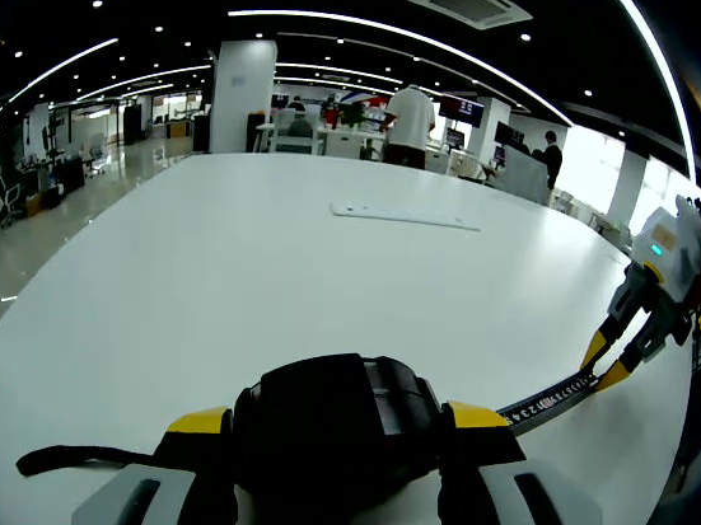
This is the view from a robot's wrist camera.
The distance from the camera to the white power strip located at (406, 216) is 18.9 in.
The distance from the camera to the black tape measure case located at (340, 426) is 2.5 in.
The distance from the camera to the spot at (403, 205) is 21.5 in.
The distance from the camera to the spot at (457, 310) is 10.3 in.
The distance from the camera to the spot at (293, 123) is 109.0 in.
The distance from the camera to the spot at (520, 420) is 5.8 in.
